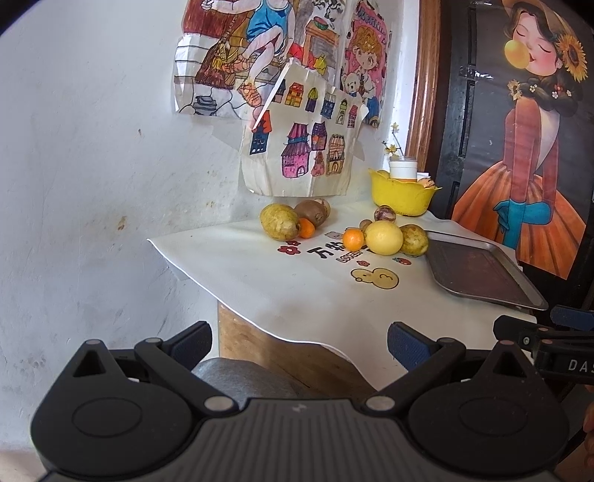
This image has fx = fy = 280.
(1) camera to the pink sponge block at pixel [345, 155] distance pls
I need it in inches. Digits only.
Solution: not in the image
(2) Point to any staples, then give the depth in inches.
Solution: no staples in this image
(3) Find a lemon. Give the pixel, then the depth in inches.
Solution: [383, 237], 16 inches
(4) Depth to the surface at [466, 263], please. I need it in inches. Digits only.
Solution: 17
